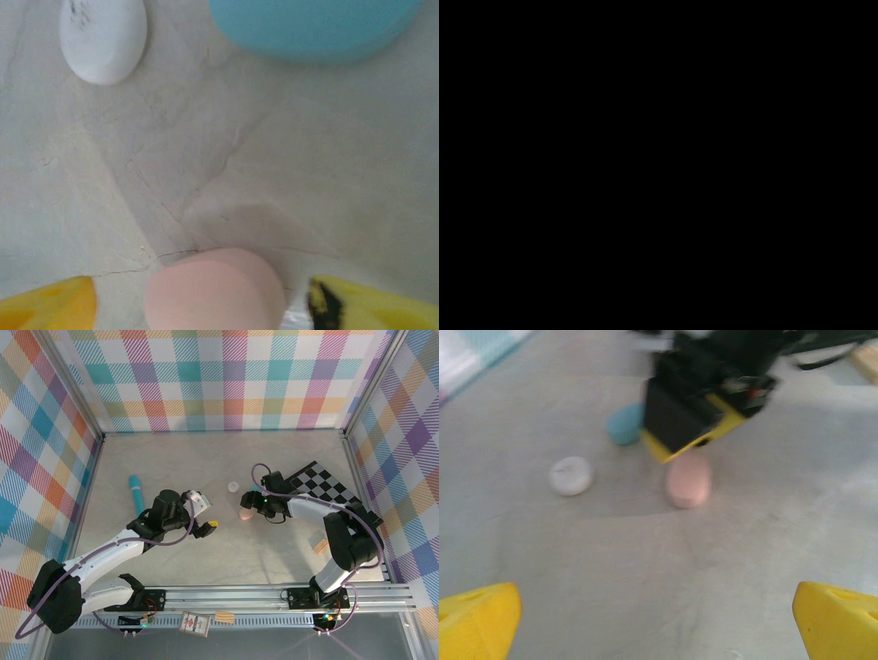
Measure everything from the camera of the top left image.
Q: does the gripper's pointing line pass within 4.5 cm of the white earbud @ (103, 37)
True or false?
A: False.
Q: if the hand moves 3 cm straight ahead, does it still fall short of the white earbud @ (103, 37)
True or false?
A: True.
